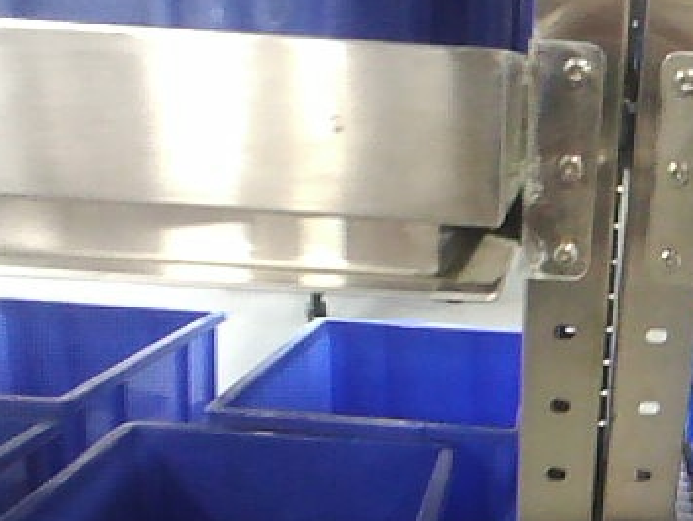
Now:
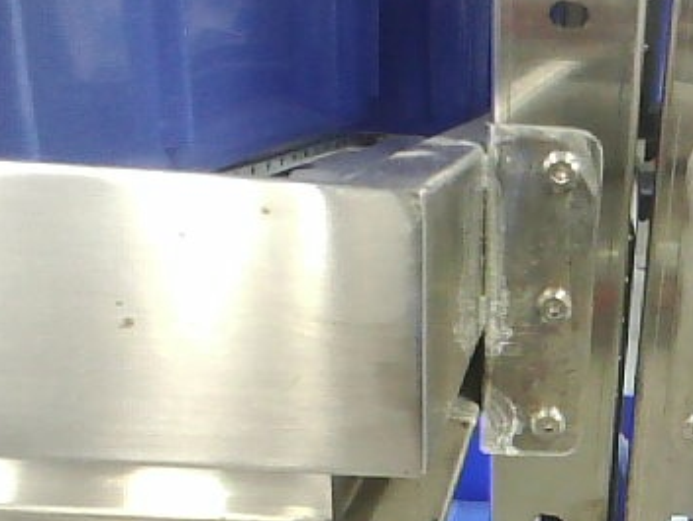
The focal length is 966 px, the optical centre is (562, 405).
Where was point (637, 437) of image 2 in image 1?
[625, 273]
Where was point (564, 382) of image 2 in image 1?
[576, 224]
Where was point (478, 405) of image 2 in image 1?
[517, 241]
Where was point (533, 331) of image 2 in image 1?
[556, 186]
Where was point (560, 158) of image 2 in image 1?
[576, 62]
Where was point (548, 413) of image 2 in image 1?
[565, 247]
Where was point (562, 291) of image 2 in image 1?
[576, 157]
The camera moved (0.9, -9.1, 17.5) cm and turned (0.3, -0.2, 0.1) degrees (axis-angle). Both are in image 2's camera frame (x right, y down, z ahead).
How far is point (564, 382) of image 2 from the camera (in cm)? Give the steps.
In image 1: (576, 224)
Lens distortion: small
With the camera's turn undone = (576, 224) rotated by (-0.3, 0.2, -0.1) degrees = (579, 229)
Shift in y = 229 − 382 = -153 px
Pixels from centre = 229 − 405 = -176 px
Depth = (focal length × move down − pixels from centre × move ahead) / shift = (966 × (-9.1) − (-176) × 17.5) / (-153) = (-8790.6 − (-3080)) / (-153) = -5710.6 / (-153) = 37.3 cm
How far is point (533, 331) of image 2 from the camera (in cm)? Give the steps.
In image 1: (556, 186)
Lens distortion: small
With the camera's turn undone = (556, 186) rotated by (-0.3, 0.2, -0.1) degrees = (559, 191)
Shift in y = 191 − 331 = -140 px
Pixels from centre = 191 − 405 = -214 px
Depth = (focal length × move down − pixels from centre × move ahead) / shift = (966 × (-9.1) − (-214) × 17.5) / (-140) = (-8790.6 − (-3745)) / (-140) = -5045.6 / (-140) = 36.0 cm
